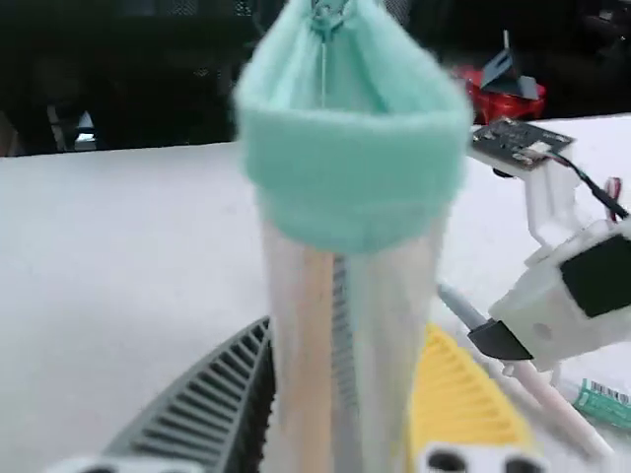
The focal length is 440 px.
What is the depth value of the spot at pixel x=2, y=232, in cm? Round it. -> 37 centimetres
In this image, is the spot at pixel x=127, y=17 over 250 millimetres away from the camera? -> yes
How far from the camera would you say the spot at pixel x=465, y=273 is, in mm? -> 361 millimetres
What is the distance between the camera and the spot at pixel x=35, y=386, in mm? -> 266 millimetres
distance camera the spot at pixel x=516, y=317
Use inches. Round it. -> 9 inches
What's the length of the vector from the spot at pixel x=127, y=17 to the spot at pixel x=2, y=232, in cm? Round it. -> 30 centimetres
